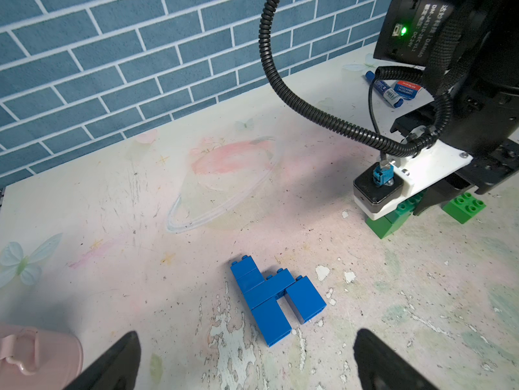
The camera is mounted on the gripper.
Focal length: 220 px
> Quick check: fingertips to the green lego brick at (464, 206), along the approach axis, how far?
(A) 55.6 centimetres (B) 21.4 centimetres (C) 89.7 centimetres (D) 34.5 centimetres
(B) 21.4 centimetres
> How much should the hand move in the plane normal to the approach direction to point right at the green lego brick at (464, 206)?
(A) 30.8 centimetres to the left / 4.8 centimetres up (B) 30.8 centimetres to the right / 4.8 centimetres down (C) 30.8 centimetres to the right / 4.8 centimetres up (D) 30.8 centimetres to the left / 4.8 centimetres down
(B) 30.8 centimetres to the right / 4.8 centimetres down
